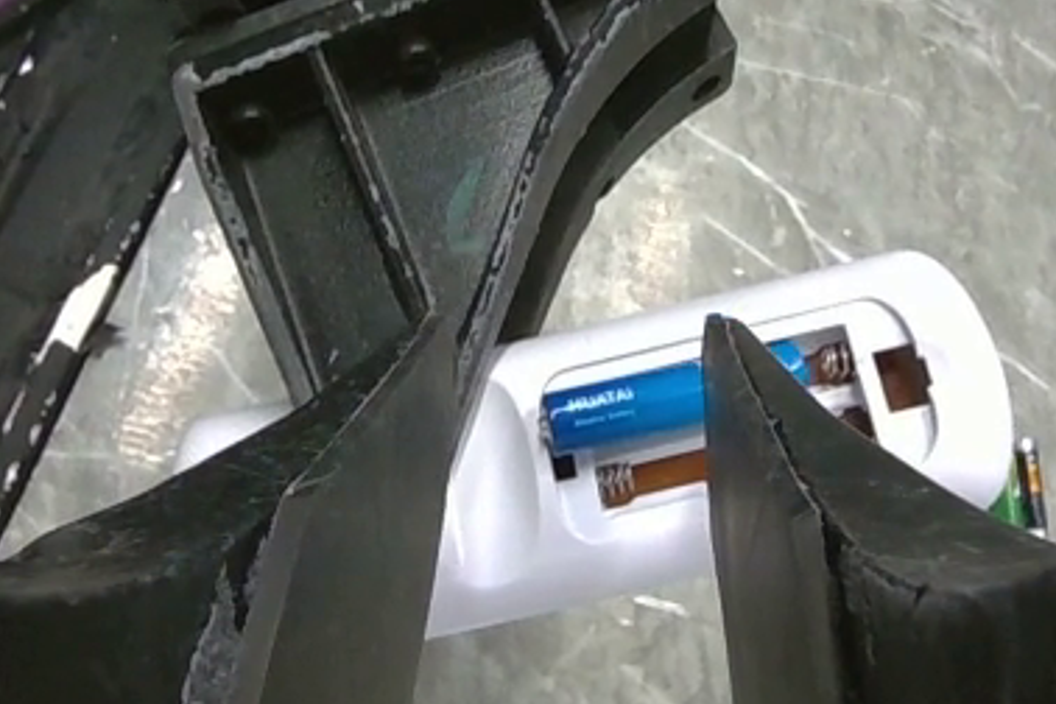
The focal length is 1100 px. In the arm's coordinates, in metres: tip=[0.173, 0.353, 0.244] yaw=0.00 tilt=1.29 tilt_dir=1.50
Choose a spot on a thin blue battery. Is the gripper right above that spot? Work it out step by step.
Thin blue battery: pixel (638, 406)
Going straight down, the gripper lands at: (530, 406)
Error right in the picture: about 0.016 m
Error up in the picture: about 0.000 m
Picture right, in the arm's axes = (cos(yaw), sin(yaw)) = (cos(0.00), sin(0.00)) = (1.000, 0.000)
Picture up, in the arm's axes = (-sin(yaw), cos(yaw)) = (0.000, 1.000)
Move = error right * picture right + error up * picture up = 0.016 * (1.000, 0.000) + 0.000 * (0.000, 1.000) = (0.016, 0.000) m
Goal = tip + move = (0.173, 0.353) + (0.016, 0.000) = (0.189, 0.353) m
Distance to move = sqrt(0.016^2 + 0.000^2) = 0.016 m
Lined up (within 0.02 m)? 0.016 < 0.02, so yes
